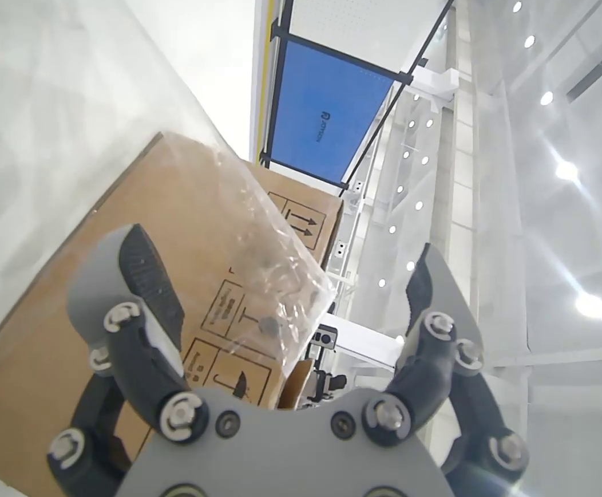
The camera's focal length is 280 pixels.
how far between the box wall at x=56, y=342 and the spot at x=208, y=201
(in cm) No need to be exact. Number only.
13
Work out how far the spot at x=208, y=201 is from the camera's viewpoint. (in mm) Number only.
195
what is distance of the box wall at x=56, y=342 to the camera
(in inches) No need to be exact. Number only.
6
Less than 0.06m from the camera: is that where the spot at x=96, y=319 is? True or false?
False
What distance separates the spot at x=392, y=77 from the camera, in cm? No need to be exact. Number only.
210
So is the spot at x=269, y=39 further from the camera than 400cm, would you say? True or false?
False
